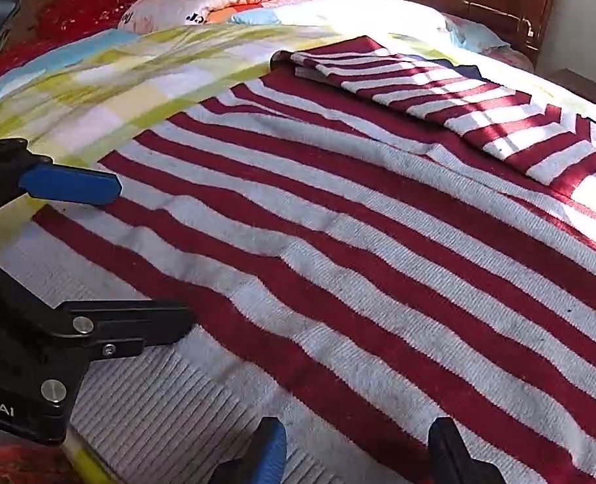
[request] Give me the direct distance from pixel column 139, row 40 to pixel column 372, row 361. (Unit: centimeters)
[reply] around 70.0 centimeters
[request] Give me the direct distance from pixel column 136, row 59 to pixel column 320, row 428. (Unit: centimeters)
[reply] around 58.6 centimeters
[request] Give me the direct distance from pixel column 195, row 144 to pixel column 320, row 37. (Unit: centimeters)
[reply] around 31.7 centimeters
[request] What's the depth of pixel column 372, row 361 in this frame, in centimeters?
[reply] around 14.5 centimeters
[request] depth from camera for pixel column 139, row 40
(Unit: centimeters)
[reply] around 61.5 centimeters
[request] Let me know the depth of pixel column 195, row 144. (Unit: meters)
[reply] around 0.270 meters
